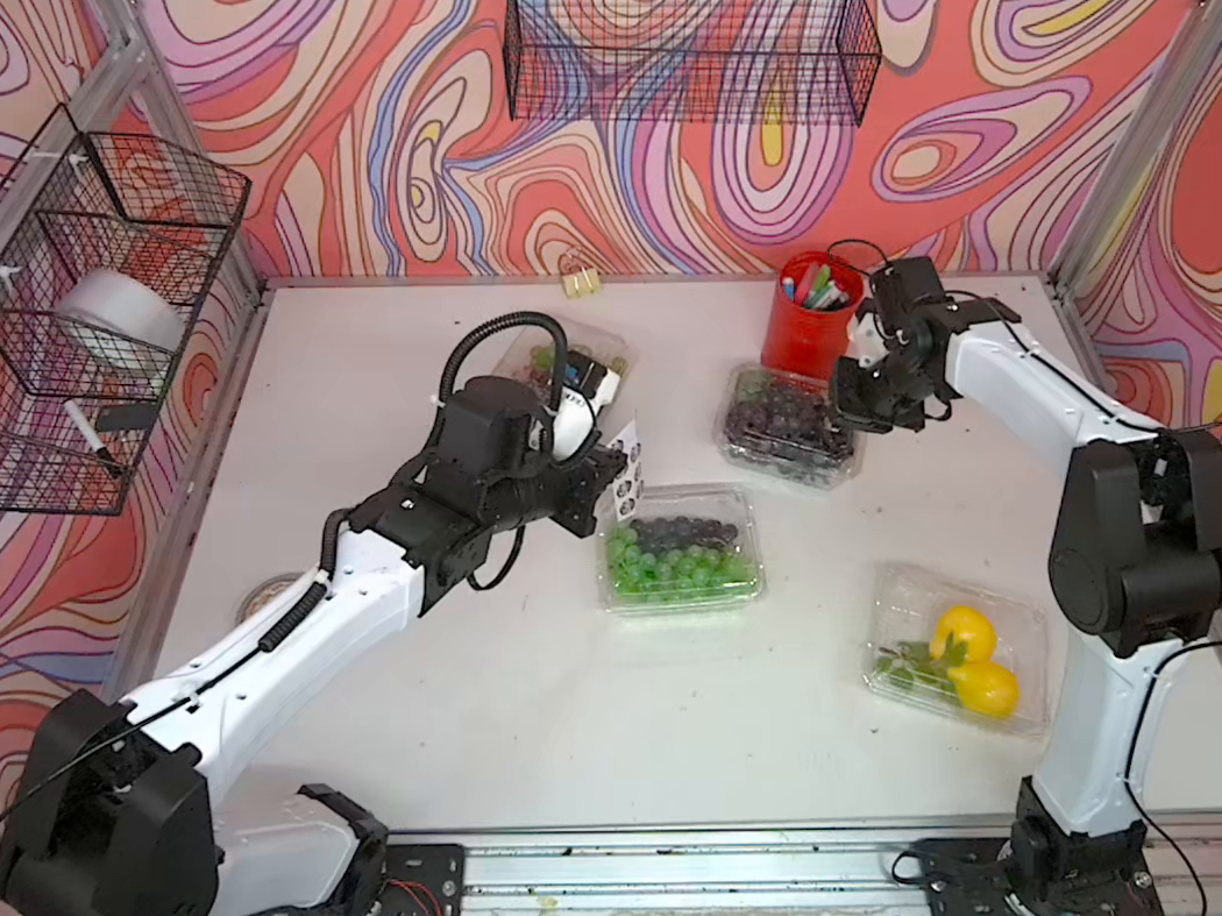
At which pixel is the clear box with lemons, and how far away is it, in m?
(929, 647), 0.849 m
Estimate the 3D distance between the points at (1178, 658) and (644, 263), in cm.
84.9
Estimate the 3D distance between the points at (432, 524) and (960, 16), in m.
0.825
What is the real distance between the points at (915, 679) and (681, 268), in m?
0.644
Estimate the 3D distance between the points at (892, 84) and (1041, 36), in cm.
16.9
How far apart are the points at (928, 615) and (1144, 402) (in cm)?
44.4
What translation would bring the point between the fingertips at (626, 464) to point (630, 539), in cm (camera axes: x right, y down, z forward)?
0.4, 9.5, 12.0
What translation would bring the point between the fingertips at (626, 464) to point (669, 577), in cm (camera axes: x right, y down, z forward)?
4.5, 12.7, 7.8
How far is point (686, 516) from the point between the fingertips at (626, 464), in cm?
18.3
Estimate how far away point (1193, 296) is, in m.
1.000
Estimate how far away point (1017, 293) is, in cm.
122.2
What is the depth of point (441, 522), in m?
0.616
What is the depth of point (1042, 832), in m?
0.669
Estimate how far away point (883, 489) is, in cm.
100.9
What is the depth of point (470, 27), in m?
0.979
